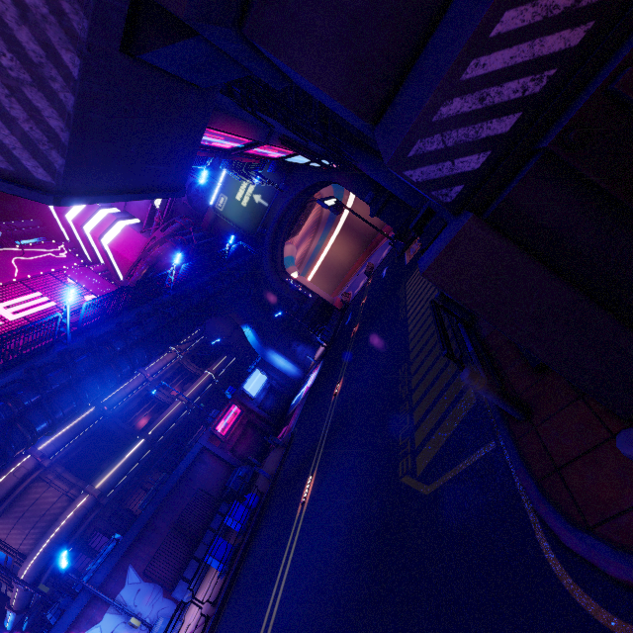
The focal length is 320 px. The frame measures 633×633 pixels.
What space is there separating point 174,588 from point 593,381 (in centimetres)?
2083

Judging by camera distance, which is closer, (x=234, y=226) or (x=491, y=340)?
(x=491, y=340)

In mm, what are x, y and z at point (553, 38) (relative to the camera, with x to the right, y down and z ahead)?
(2054, -2414, 2744)

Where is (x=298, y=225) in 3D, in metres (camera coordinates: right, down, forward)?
(-2.48, -12.42, 42.97)

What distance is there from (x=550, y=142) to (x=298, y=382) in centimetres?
3077

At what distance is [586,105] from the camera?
252 cm

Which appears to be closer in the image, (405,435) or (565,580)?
(565,580)

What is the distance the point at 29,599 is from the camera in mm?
21297

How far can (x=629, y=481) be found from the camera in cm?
302

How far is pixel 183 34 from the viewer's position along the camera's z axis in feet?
13.0

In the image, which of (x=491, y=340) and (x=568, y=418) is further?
(x=491, y=340)

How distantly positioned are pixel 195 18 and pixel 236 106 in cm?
841

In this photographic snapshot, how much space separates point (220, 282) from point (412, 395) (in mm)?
24050

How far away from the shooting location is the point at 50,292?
3066cm

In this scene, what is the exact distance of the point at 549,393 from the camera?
445 cm

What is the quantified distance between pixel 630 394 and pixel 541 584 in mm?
2182

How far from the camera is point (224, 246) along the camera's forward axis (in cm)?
3581

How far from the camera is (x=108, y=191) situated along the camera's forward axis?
17.7 ft

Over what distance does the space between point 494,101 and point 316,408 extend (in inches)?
686

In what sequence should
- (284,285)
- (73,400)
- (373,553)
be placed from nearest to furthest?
(373,553)
(73,400)
(284,285)

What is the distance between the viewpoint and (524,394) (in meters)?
4.84

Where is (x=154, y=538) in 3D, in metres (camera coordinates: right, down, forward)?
(-8.87, 12.18, 17.36)

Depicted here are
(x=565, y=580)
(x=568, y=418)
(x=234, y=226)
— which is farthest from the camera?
(x=234, y=226)
